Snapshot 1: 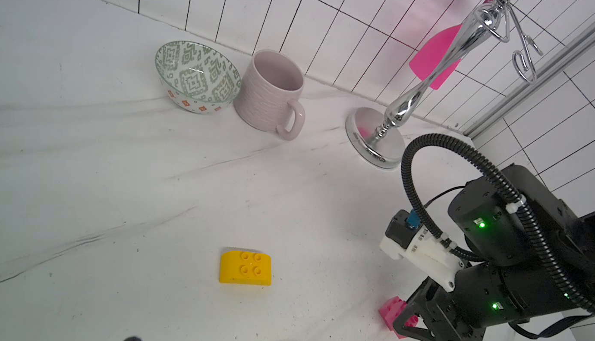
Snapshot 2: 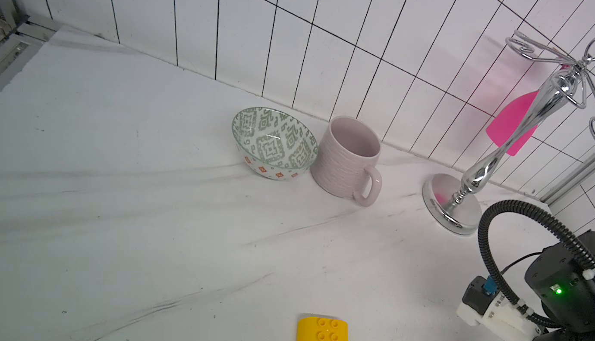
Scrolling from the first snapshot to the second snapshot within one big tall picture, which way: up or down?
up
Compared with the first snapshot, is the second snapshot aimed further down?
no
